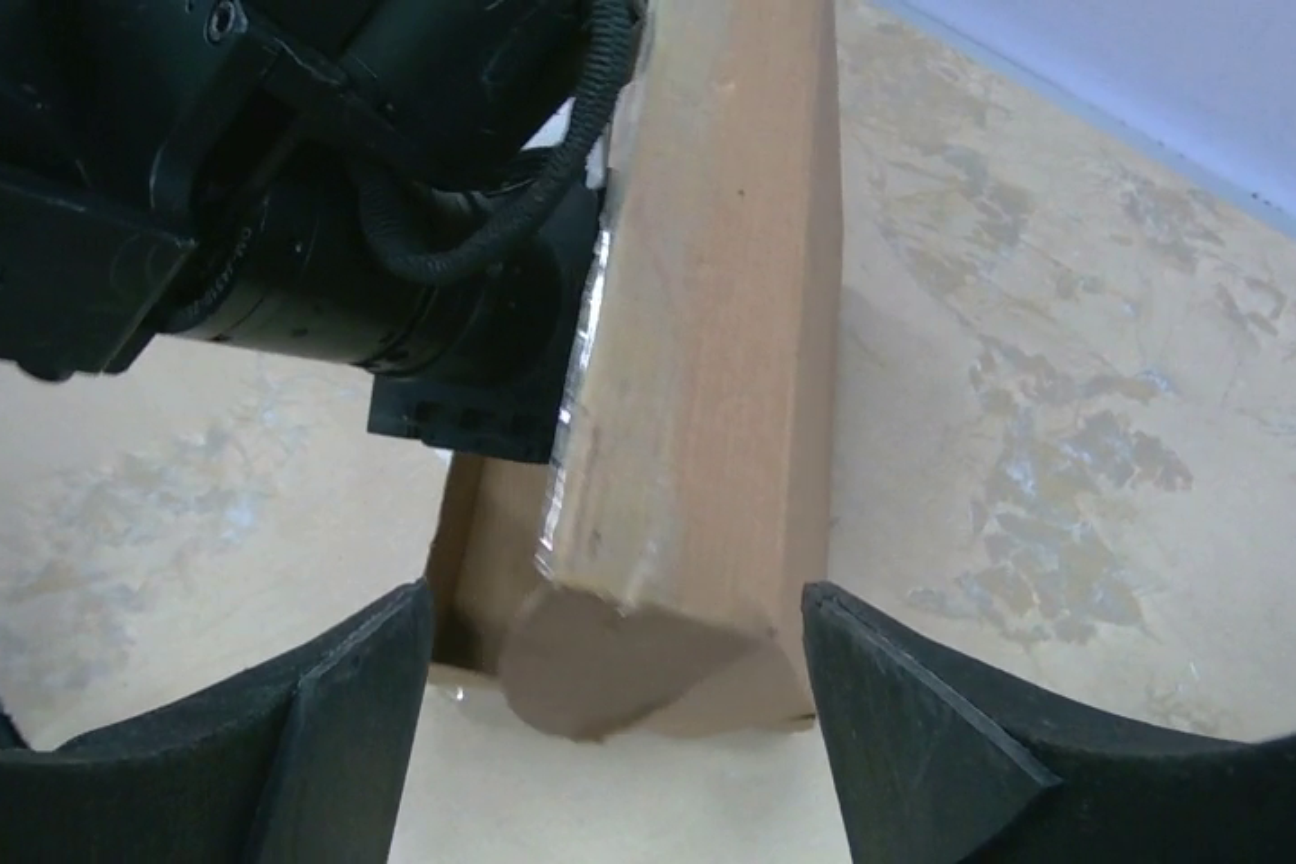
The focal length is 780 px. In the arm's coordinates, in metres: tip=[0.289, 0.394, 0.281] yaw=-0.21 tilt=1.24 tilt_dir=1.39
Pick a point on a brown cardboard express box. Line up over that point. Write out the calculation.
Brown cardboard express box: at (643, 639)
Going straight down, the gripper lands at: (618, 581)
Offset right in the picture ≈ 0.004 m
Offset up in the picture ≈ -0.008 m
Picture right, in the arm's axes = (cos(yaw), sin(yaw)) = (cos(-0.21), sin(-0.21)) = (0.978, -0.208)
Picture up, in the arm's axes = (-sin(yaw), cos(yaw)) = (0.208, 0.978)
Move = offset right * picture right + offset up * picture up = 0.004 * (0.978, -0.208) + (-0.008) * (0.208, 0.978) = (0.002, -0.009) m
Target = tip + move = (0.289, 0.394) + (0.002, -0.009) = (0.291, 0.385) m
Length of the move = sqrt(0.002^2 + (-0.009)^2) = 0.009 m
Lined up before the move (within 0.02 m)? 0.009 < 0.02, so yes
